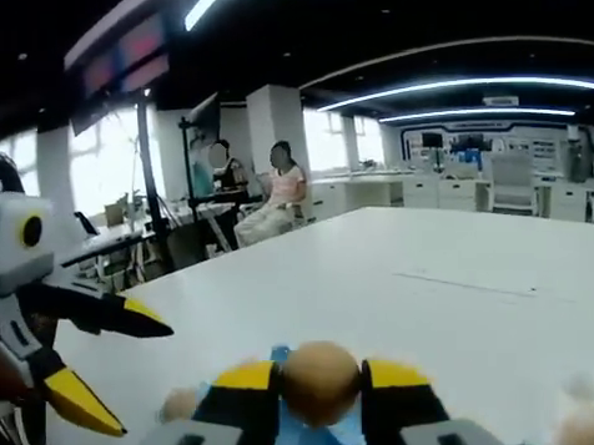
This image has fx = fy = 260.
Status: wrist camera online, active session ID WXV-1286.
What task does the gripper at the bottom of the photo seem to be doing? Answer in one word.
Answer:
Grasping
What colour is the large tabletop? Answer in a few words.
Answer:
White
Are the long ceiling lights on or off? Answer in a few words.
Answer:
Switched on
How far away from the viewer does the spot seen at <318, 382> sit in m? Reply in plain English.
Answer:
The spot seen at <318, 382> sits about 0.10 m away.
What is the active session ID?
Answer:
The active session ID is WXV-1286.
What's the distance to the surface at <306, 372> from the camera position in m? Reply in plain English.
Answer:
It's about 0.10 m away.
Give me the range from the camera to the surface at <316, 120>. (in m) Reply in plain English.
Answer:
Estimated at 5.59 m.
